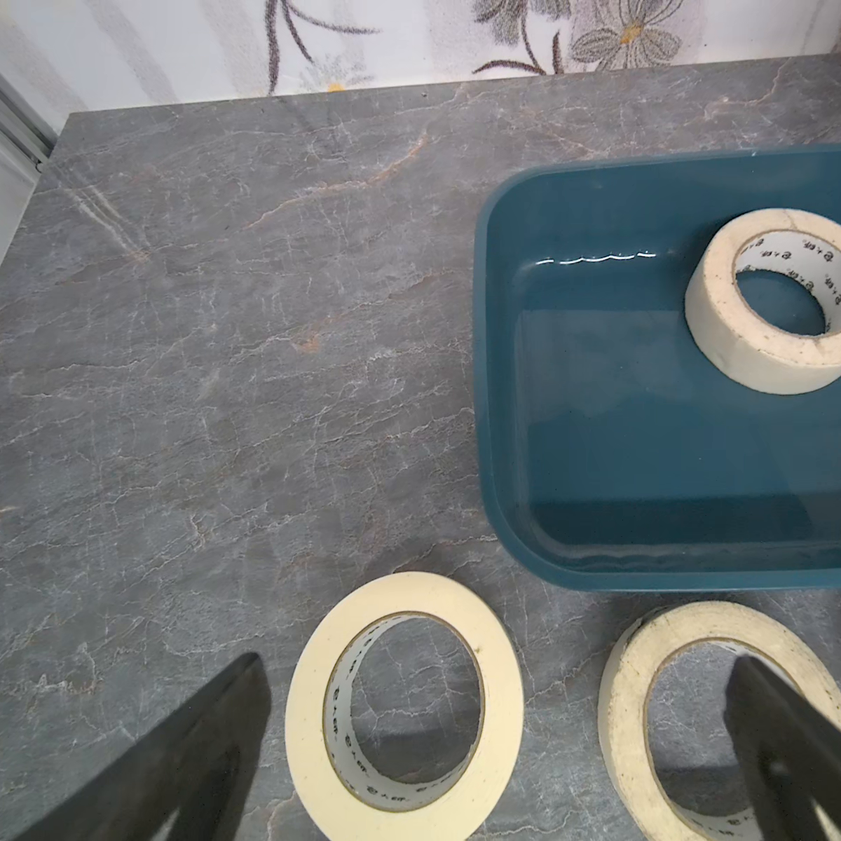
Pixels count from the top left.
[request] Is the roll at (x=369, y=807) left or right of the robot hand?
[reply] left
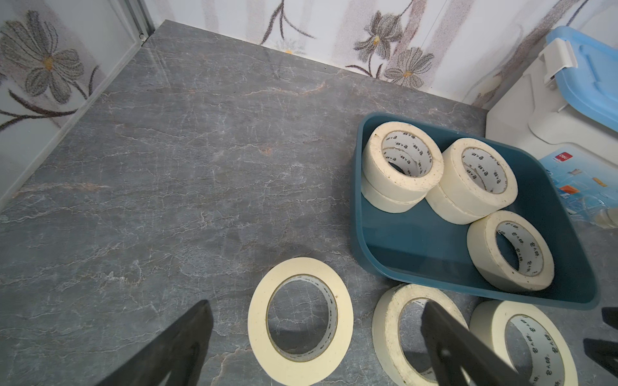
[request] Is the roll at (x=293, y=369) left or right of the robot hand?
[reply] left
